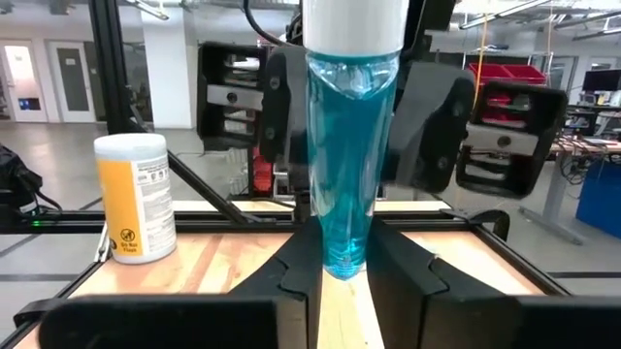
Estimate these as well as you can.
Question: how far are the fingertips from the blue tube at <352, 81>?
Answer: 2.1 inches

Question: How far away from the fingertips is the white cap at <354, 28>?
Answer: 2.6 inches

